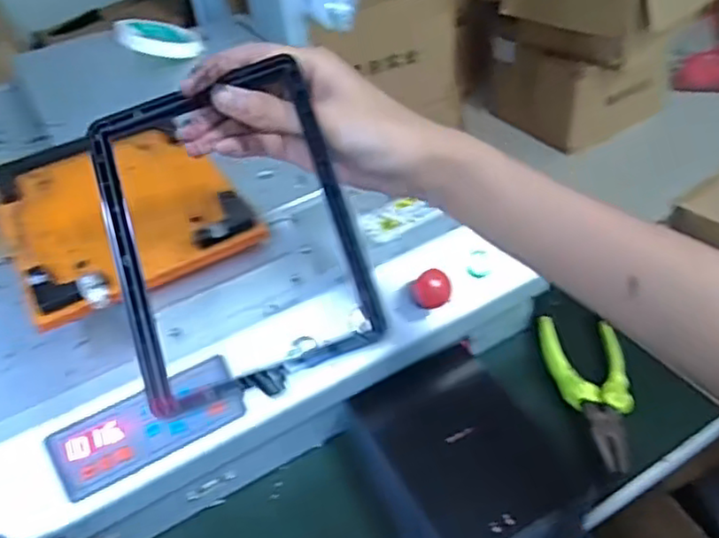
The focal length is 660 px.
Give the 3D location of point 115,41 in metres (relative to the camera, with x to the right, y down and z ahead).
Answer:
(-0.278, -0.260, 0.758)

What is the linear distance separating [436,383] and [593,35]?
170.1 centimetres

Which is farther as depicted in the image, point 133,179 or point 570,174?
point 570,174

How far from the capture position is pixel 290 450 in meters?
0.507

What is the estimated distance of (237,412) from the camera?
0.440 meters

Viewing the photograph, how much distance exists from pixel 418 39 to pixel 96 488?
153.9 cm

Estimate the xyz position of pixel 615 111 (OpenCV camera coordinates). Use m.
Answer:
(0.783, -0.483, 2.031)

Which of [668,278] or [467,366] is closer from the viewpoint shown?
[668,278]

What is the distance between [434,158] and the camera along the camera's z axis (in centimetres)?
35.0

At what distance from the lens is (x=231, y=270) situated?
0.458 meters

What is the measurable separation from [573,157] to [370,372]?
1734mm

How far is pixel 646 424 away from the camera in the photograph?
1.605ft

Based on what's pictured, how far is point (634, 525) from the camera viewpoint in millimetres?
697

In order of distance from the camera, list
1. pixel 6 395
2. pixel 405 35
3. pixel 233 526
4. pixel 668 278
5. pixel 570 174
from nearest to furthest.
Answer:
pixel 668 278
pixel 6 395
pixel 233 526
pixel 405 35
pixel 570 174

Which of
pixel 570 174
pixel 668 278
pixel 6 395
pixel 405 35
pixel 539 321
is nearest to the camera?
pixel 668 278

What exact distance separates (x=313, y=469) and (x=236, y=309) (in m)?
0.137

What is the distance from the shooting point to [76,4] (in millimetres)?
2023

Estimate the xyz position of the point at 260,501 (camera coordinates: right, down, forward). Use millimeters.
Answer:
(-72, 169, 484)

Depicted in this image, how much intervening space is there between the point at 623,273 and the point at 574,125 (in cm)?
196.7

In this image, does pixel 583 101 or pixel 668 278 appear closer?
pixel 668 278

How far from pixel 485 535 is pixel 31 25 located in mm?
2075

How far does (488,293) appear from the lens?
1.570ft

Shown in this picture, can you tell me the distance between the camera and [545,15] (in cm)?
194.9
